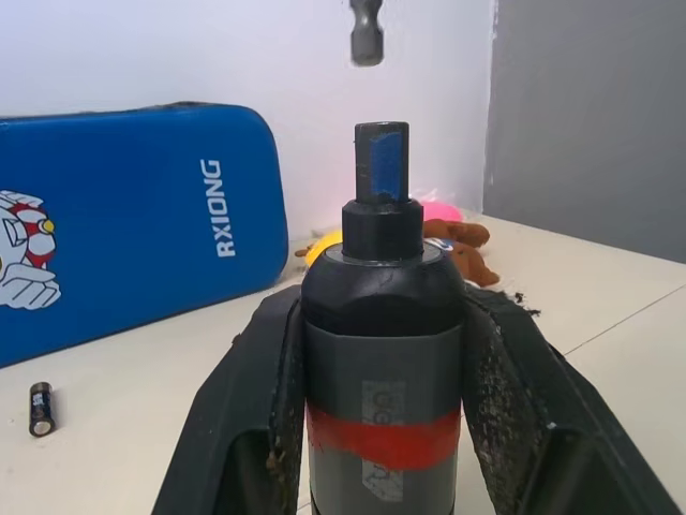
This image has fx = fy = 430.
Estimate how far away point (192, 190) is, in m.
0.398
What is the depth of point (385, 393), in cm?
8.0
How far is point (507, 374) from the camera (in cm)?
6.6
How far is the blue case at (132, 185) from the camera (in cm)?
39.1
